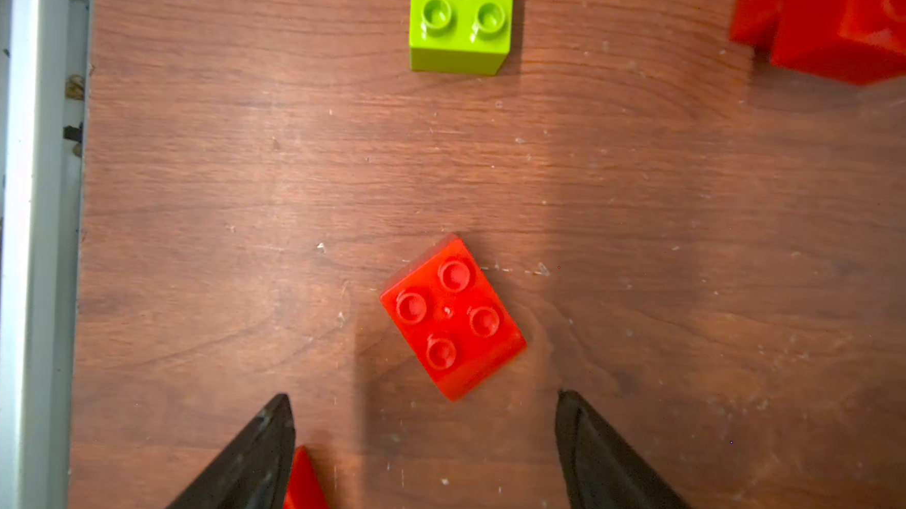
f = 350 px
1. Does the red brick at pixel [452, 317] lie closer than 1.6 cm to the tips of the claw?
no
